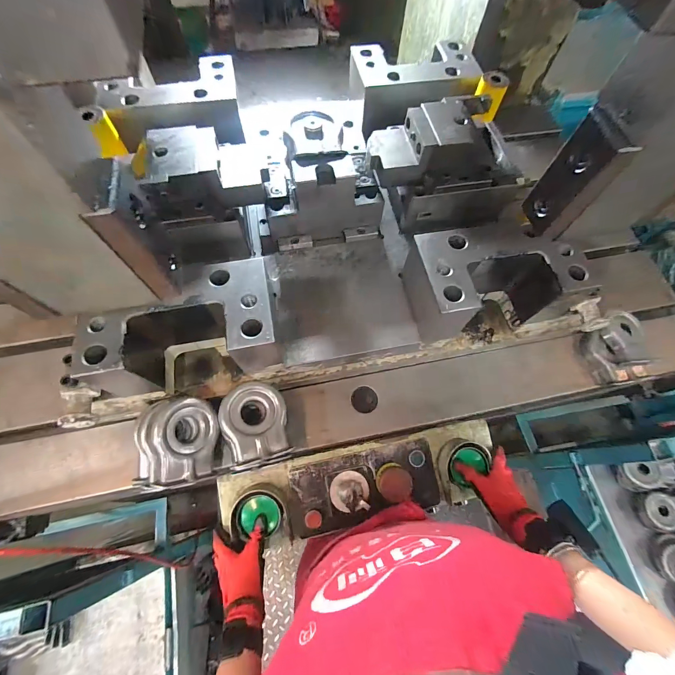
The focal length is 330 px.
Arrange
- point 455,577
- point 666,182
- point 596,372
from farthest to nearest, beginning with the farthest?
point 596,372
point 666,182
point 455,577

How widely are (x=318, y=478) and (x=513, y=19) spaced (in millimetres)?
1078

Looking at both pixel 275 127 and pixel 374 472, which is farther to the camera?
pixel 275 127

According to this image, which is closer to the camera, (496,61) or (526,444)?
(496,61)

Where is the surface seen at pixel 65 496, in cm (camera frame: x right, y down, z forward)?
(-48.2, 28.4, 58.0)

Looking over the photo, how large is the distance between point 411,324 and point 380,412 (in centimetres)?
18.2

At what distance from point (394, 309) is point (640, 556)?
101.5cm

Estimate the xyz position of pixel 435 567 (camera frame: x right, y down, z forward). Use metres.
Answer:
(0.075, 0.177, 0.246)

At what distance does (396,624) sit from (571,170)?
1.217ft

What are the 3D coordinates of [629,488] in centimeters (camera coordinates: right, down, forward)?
(82.5, 42.7, 90.3)

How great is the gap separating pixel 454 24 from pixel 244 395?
1053 mm

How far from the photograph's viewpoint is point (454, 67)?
2.059 ft

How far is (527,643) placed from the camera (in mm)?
181

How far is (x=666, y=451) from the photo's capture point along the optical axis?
2.119ft

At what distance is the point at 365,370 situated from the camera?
1.974 ft

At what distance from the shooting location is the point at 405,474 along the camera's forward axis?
55.3 centimetres

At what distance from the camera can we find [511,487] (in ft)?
1.653

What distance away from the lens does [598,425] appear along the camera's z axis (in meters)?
1.559

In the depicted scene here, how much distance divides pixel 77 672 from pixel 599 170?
1.256m

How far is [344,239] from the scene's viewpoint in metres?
0.584

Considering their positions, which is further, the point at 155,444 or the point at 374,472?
the point at 374,472

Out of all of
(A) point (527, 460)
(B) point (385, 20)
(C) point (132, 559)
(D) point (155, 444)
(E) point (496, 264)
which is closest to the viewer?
(D) point (155, 444)

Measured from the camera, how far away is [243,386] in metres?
0.496
